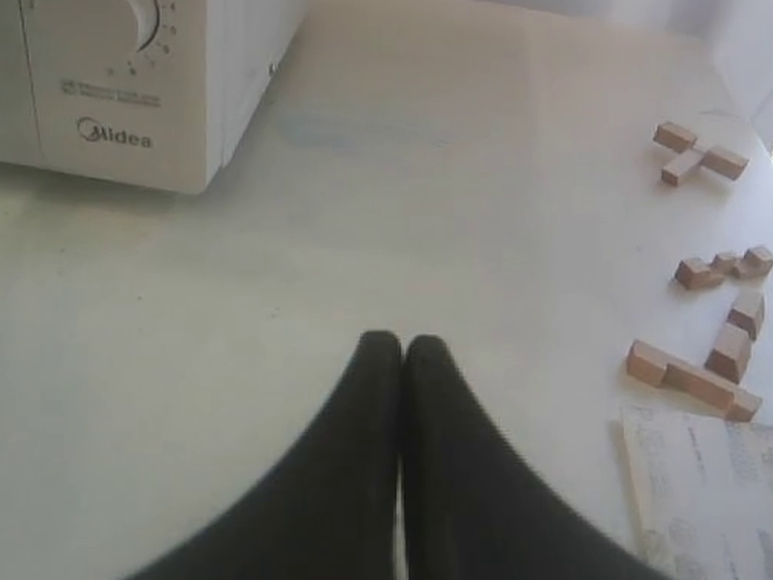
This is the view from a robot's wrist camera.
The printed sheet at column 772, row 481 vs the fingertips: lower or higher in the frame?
The printed sheet at column 772, row 481 is lower in the frame.

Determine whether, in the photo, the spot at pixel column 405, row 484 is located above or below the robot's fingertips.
The spot at pixel column 405, row 484 appears below the robot's fingertips in the photo.

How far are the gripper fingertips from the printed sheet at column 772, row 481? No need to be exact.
The printed sheet is 0.24 m away.

